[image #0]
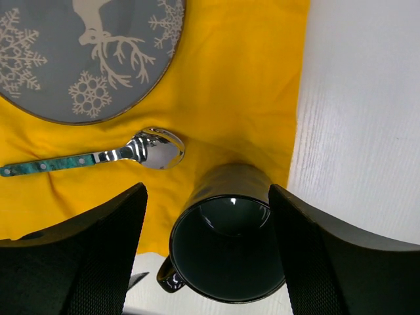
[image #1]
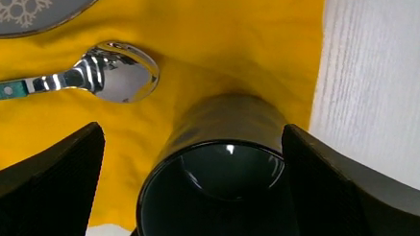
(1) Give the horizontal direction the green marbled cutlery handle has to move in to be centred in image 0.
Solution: Right.
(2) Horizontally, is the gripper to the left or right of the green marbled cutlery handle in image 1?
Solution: Right.
